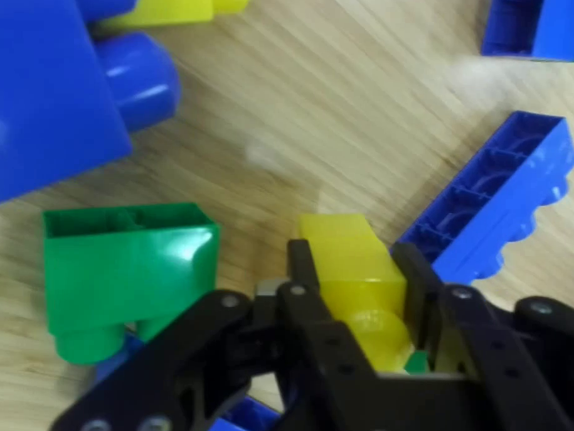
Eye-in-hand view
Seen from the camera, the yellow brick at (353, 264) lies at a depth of 0.15 m.
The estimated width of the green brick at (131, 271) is 0.06 m.
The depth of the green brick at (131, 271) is 0.17 m.
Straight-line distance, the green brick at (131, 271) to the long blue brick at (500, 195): 0.20 m.
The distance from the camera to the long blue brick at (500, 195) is 0.25 m.
